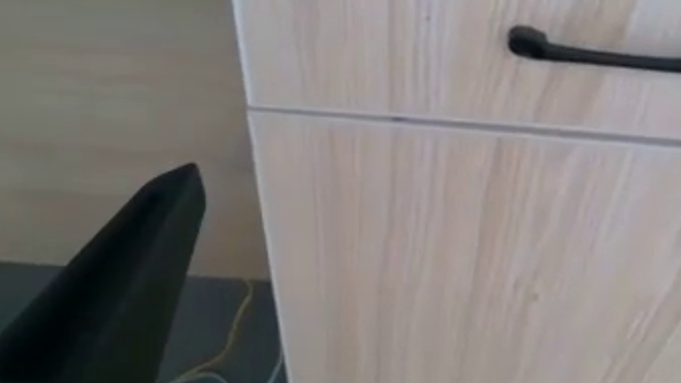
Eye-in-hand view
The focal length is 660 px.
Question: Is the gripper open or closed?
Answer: It isn't clear, because only one dark finger of the gripper can be seen.

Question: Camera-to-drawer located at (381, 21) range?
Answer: 0.385 m

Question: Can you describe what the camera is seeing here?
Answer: A piece of furniture with a pale wood-grain front fills the right side of the view, with a black handle near the top. A dark, pointed gripper finger reaches in from the lower left. Behind it are a light wood-look panel and a dark grey floor with some thin cables on it.

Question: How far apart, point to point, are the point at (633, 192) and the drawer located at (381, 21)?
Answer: 0.231 m

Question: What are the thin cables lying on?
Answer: The cables are lying on the dark grey floor.

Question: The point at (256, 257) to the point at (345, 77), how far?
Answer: 0.964 m

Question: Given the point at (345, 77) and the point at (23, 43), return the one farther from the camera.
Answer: The point at (23, 43)

